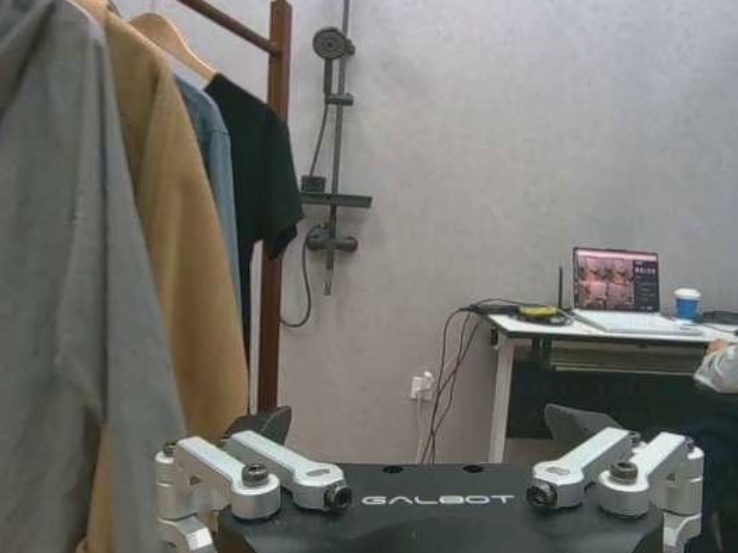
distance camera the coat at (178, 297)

I'd say 54.3 cm.

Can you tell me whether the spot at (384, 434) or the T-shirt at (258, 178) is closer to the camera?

The T-shirt at (258, 178) sits closer.

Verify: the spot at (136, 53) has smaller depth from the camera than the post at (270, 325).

Yep

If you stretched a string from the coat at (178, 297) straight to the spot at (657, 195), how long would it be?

I get 209.9 cm.

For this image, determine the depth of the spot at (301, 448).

Around 217.5 cm.

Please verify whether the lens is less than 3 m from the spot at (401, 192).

Yep

